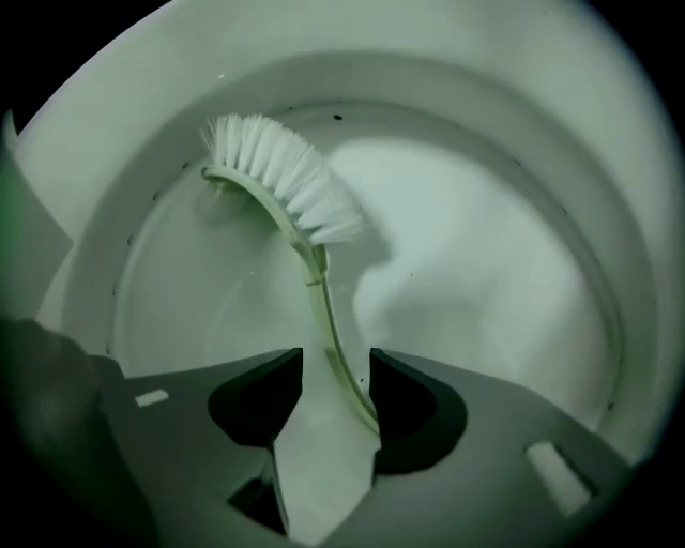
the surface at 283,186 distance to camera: 3.7 in
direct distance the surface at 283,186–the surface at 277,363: 4.0 in
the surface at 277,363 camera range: 2.7 in
